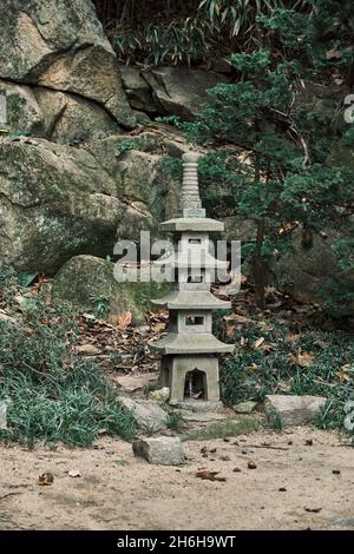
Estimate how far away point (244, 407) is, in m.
6.070
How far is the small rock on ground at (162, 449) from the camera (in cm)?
476.6
